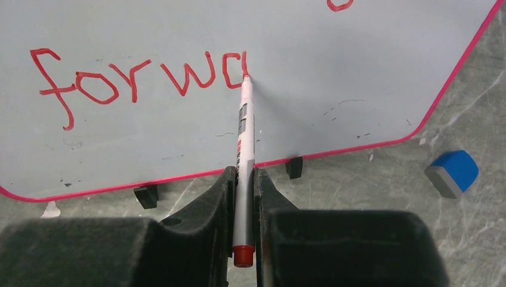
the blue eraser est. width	55 millimetres
